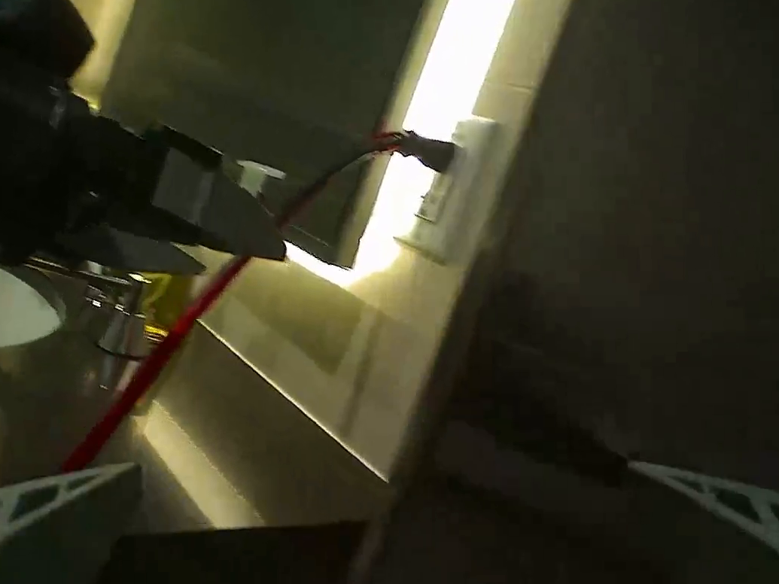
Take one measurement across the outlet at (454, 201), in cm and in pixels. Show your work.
Actual size ≈ 11.8 cm
Endpoints: (429, 256), (493, 121)
Size in the image = √((493 - 429)² + (256 - 121)²) = 149 px
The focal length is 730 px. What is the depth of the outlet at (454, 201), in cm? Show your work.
Depth = focal length · actual size / size in the image = 730 · 11.8 / 149 = 57.8 cm
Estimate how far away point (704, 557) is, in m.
0.09
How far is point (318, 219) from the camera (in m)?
0.61
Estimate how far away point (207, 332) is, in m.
0.82
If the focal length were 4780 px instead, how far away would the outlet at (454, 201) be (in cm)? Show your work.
Depth = focal length · actual size / size in the image = 4780 · 11.8 / 149 = 378.6 cm
